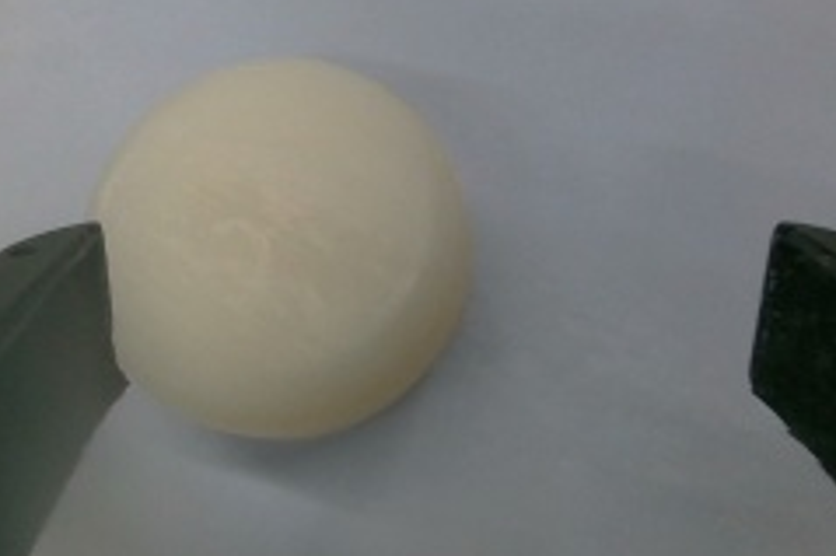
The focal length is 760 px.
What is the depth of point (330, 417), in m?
0.124
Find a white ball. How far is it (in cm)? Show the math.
Pixel: (285, 215)
Edges: (260, 66), (312, 436)
Size in the image = sqrt((312 - 260)^2 + (436 - 66)^2) = 374 px
Real size: about 6.5 cm
Distance from the camera = focal length * real size / size in the image = 760 * 6.5 / 374 = 13.2 cm
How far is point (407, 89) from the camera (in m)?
0.173
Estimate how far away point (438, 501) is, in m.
0.142
